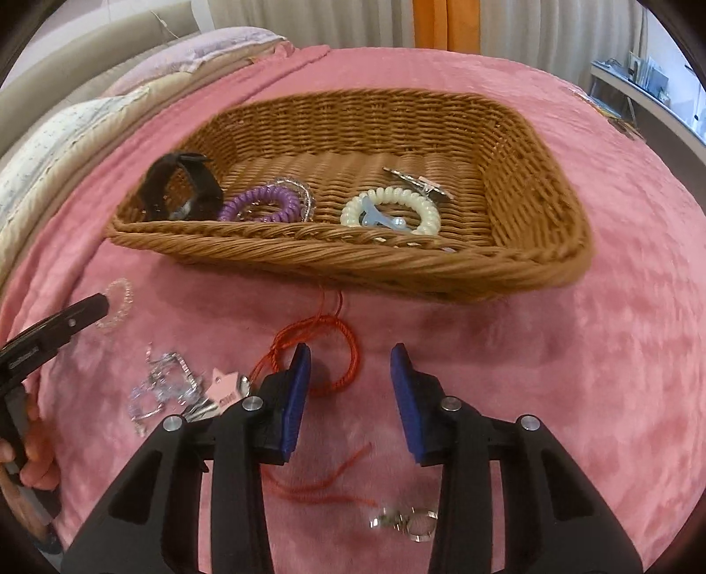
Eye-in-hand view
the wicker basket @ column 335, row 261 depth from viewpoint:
8.9 centimetres
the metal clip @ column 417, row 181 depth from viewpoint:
15.7 centimetres
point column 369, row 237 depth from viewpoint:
8.9 centimetres
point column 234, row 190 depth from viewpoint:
20.3 centimetres
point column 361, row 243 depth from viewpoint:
9.0 centimetres
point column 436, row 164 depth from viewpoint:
19.3 centimetres
